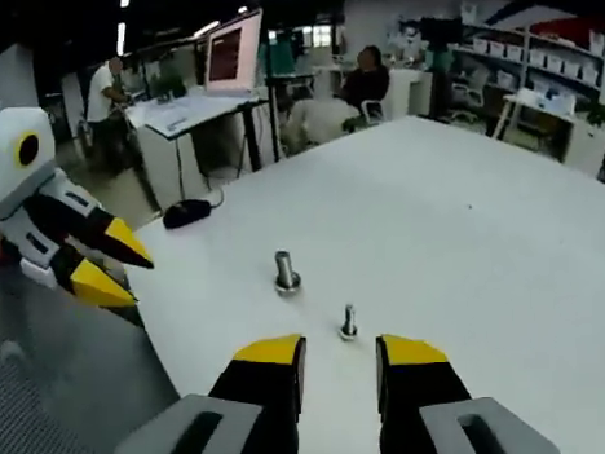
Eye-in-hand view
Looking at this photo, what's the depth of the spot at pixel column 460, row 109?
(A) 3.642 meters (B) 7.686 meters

A

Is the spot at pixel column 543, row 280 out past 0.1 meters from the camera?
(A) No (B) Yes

B

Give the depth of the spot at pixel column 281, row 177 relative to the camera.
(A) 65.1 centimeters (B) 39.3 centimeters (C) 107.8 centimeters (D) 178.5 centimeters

A

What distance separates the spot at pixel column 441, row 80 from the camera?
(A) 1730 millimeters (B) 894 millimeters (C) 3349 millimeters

C

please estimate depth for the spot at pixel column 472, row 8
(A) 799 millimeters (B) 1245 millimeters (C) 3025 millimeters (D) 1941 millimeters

C

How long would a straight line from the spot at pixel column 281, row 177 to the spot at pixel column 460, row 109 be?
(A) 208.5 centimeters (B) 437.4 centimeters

B

